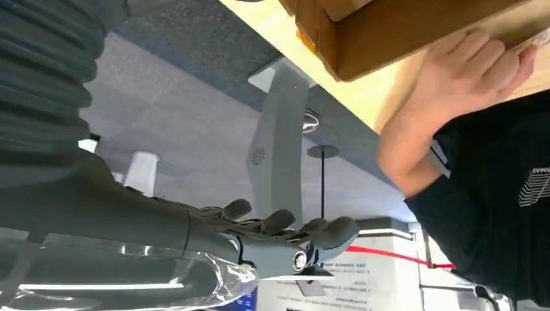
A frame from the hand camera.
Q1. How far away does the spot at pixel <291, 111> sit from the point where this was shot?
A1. The camera is 144.4 centimeters from the spot at pixel <291, 111>.

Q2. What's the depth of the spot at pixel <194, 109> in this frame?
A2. I'd estimate 201.0 centimeters.

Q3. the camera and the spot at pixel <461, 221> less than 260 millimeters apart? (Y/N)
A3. N.

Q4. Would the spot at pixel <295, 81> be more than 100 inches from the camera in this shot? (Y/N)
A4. N.

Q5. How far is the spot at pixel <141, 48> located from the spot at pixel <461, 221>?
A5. Best guess: 158.1 centimeters.

